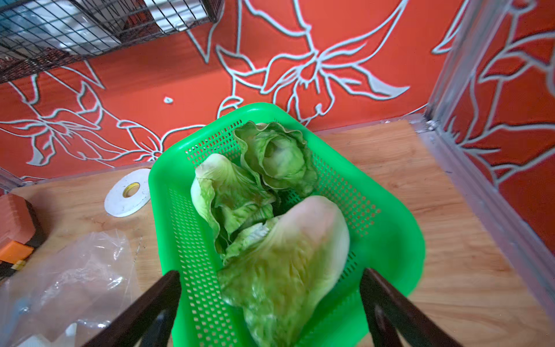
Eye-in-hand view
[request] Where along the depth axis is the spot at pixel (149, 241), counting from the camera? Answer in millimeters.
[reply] Roughly 374 mm.
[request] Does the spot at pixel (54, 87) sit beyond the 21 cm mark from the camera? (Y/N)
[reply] Y
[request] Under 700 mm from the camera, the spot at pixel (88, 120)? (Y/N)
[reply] Y
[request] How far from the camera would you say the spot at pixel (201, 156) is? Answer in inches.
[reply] It's about 15.8 in away.
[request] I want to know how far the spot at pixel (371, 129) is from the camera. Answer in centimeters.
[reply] That's 42.7 cm.
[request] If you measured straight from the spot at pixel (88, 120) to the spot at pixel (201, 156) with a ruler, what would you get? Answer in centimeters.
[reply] Around 30.6 cm, point to point.
